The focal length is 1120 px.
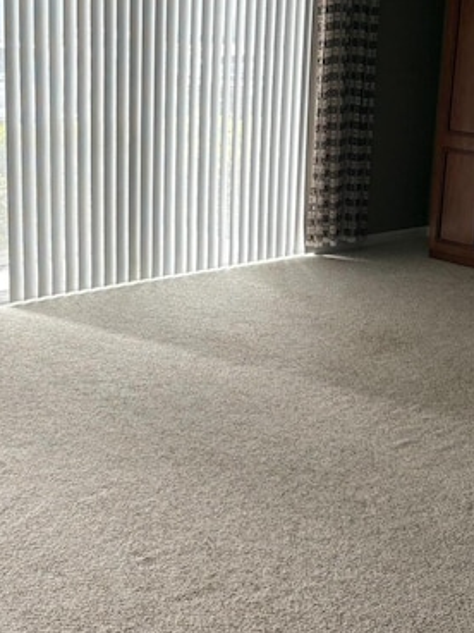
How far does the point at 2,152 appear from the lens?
16.6ft

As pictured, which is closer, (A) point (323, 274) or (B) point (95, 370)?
(B) point (95, 370)

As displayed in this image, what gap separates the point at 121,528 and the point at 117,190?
2659 mm

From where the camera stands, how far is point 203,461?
3.71 metres

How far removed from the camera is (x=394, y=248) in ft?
22.9

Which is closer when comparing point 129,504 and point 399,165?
point 129,504

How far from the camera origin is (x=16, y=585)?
2.94m

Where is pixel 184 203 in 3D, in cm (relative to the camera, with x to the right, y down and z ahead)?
(-28, -60, 594)

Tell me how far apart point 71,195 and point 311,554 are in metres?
2.77

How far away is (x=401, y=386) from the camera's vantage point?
4486 mm

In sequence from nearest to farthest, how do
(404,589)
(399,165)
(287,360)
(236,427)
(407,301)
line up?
(404,589), (236,427), (287,360), (407,301), (399,165)

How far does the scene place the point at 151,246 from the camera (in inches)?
230

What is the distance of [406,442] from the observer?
3928 millimetres

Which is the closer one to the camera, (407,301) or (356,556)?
(356,556)

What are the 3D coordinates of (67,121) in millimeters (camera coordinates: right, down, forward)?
(-801, -925, 5268)

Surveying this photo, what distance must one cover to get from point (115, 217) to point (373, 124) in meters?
1.94

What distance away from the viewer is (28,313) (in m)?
5.25

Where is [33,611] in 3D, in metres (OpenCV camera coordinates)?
(-0.50, 0.73, 2.83)

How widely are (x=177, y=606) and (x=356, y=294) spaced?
3.16 metres

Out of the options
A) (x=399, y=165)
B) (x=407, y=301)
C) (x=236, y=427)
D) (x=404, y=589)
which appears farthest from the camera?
(x=399, y=165)

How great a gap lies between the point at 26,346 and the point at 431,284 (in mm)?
2382

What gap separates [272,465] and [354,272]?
2733mm

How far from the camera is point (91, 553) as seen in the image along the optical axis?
10.2 feet
